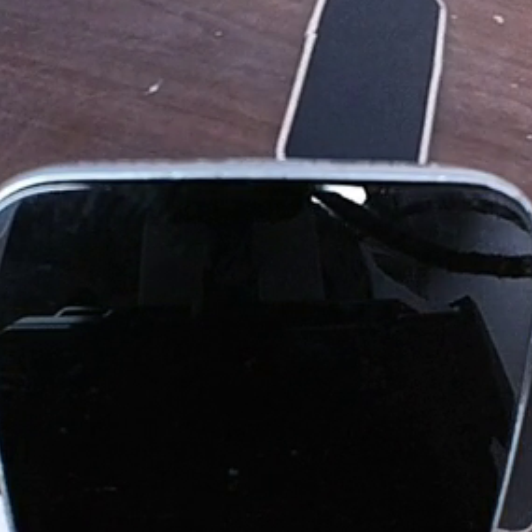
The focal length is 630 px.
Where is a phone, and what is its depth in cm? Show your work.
Location: (370, 71)
Endpoints: (301, 61), (437, 84)
Span in pixels = sqrt((437 - 301)**2 + (84 - 61)**2) = 138 px
Physical span ~ 7.7 cm
Distance from the camera = focal length * physical span / span in pixels = 630 * 7.7 / 138 = 35.2 cm
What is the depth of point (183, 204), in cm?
7.3
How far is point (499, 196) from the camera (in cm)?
7.5
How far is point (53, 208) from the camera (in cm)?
7.1
